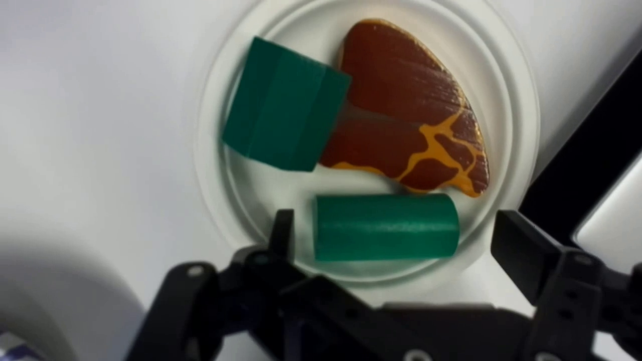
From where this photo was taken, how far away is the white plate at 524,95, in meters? 0.171 meters
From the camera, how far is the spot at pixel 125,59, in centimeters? 15.1 centimeters
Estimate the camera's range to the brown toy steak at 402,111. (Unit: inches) 6.4 inches
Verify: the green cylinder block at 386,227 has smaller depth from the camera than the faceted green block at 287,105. Nope
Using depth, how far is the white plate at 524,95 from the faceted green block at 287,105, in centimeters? 11.2 centimeters
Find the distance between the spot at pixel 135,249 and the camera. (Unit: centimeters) 17.3 centimeters
